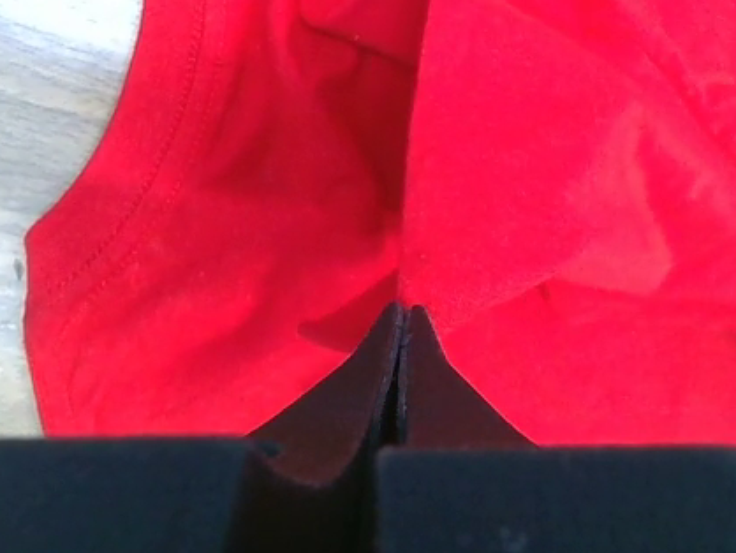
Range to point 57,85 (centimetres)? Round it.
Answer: Roughly 20 centimetres.
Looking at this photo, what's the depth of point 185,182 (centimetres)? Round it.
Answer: Around 21 centimetres.
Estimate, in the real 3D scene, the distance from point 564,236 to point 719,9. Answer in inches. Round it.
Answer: Estimated: 5 inches.
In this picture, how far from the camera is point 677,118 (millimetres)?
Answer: About 226 millimetres.
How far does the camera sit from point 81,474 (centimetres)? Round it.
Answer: 3 centimetres.
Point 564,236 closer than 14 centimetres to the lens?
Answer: No
